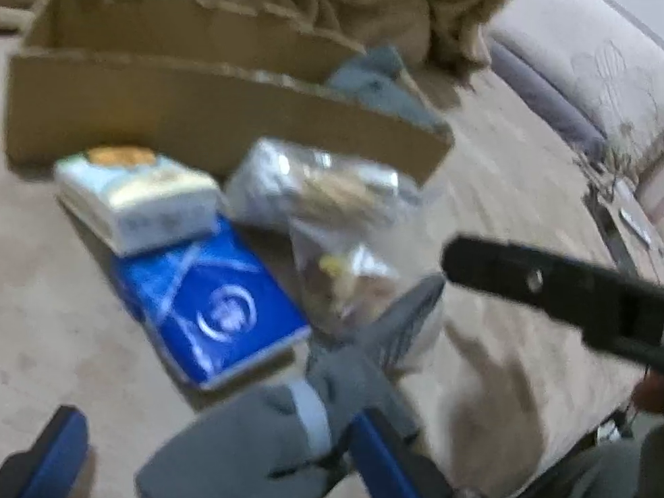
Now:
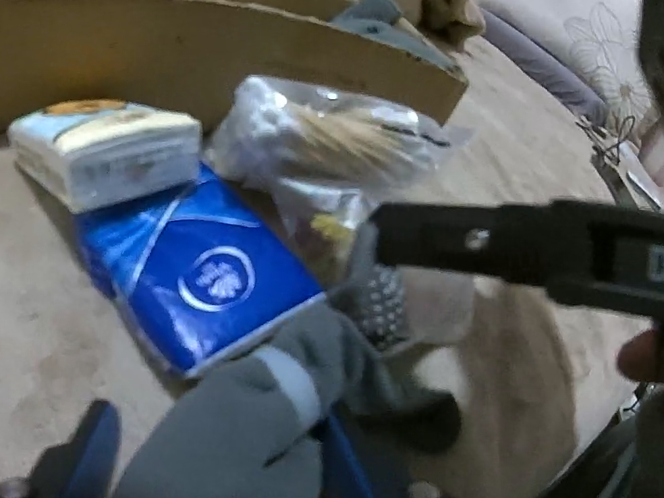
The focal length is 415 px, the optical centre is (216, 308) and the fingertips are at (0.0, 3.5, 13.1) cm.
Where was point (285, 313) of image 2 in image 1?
[277, 343]
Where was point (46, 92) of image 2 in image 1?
[85, 135]
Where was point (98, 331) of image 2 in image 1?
[130, 348]
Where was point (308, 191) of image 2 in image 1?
[313, 234]
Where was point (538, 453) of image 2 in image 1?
[489, 473]
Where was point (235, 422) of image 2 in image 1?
[254, 438]
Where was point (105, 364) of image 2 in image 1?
[135, 375]
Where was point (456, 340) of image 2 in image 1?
[422, 368]
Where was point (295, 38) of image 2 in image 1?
[302, 106]
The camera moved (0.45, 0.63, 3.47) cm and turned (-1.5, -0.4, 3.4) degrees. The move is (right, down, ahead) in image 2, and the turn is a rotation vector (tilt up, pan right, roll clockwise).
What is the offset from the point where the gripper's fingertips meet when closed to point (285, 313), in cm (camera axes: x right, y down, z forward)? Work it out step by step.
Match in image 1: (277, 343)
Lens distortion: too large to triangulate
Depth ≈ 11.7 cm
Right of the camera = (x - centre x) × depth / focal length = (285 - 216) × 11.7 / 415 = 1.9 cm
Down from the camera = (y - centre y) × depth / focal length = (313 - 308) × 11.7 / 415 = 0.1 cm
From the fingertips = (right, down, depth) - fingertips = (1.9, 0.1, 11.7) - (0.0, 3.5, 13.1) = (1.9, -3.4, -1.4) cm
Between the fingers? no
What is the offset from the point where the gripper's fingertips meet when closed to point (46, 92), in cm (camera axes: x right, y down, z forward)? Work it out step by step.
Match in image 1: (85, 135)
Lens distortion: too large to triangulate
Depth ≈ 14.4 cm
Right of the camera ≈ -7.0 cm
Down from the camera ≈ -8.9 cm
From the fingertips = (right, down, depth) - fingertips = (-7.0, -8.9, 14.4) - (0.0, 3.5, 13.1) = (-7.0, -12.4, 1.3) cm
Between the fingers? no
